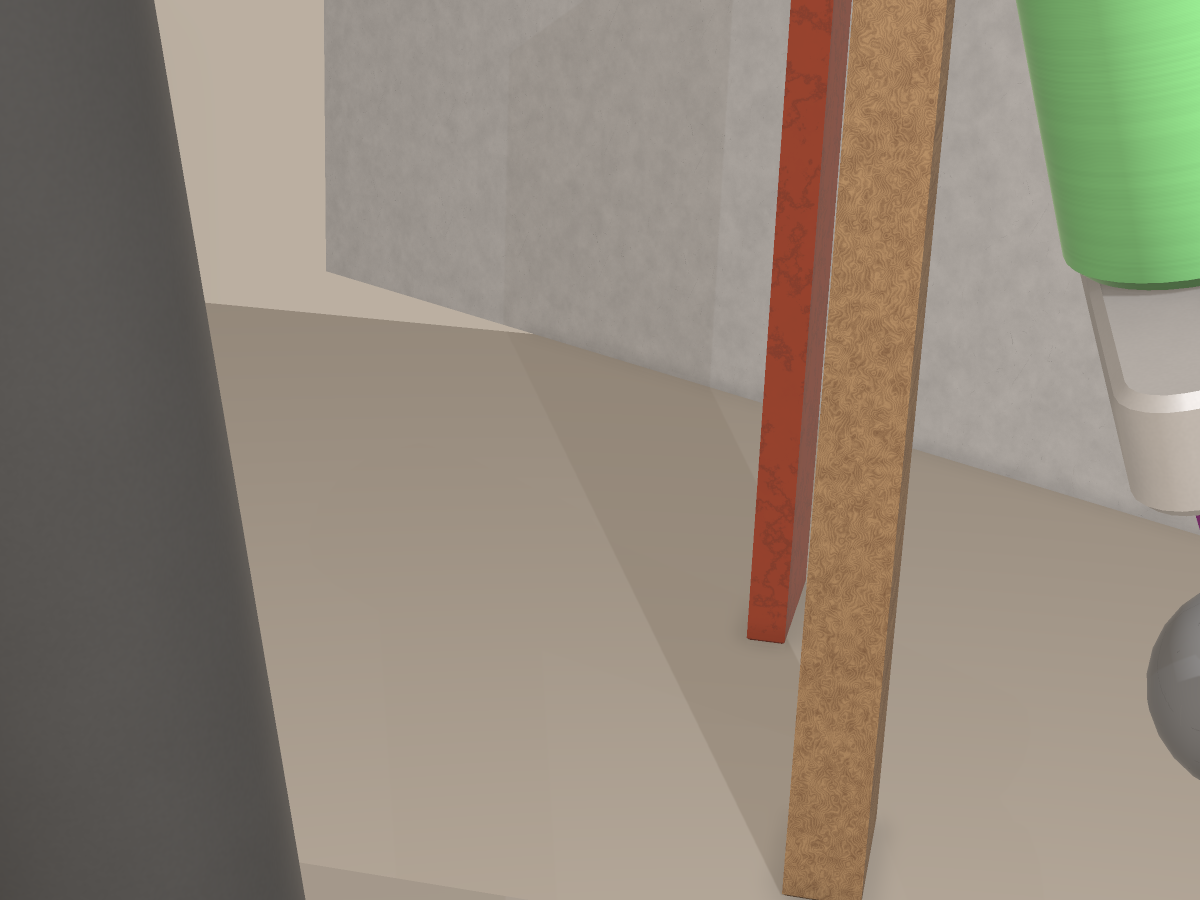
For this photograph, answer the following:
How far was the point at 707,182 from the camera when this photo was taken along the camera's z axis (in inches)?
171.38

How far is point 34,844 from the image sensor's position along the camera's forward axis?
213 millimetres

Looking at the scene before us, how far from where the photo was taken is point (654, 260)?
453.4cm

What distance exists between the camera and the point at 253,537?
3.353m

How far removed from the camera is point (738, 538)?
344.9 centimetres

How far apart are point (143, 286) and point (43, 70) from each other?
27 mm

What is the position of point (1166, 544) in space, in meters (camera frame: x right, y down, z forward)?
(1.114, 0.186, 3.510)

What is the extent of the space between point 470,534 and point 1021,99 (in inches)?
57.02

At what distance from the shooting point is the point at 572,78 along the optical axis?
462.7cm

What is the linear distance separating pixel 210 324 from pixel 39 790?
4.796m

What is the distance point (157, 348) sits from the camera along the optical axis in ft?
0.674

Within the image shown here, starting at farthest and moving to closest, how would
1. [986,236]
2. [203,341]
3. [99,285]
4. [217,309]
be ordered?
[217,309] > [986,236] > [203,341] > [99,285]

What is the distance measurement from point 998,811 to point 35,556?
239.3 centimetres

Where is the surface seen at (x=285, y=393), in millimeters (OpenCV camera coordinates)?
(-753, -135, 4275)

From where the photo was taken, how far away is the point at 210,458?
0.219 metres

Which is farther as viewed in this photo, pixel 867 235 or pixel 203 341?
pixel 867 235

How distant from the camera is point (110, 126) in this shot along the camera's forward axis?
0.638 feet

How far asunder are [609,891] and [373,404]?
2.164 m

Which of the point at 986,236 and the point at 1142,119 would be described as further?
the point at 986,236

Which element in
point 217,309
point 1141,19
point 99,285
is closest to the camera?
point 99,285

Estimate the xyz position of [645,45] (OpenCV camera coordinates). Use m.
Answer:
(0.113, -1.001, 4.418)

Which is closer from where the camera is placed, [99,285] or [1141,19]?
[99,285]

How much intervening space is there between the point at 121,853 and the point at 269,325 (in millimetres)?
4776
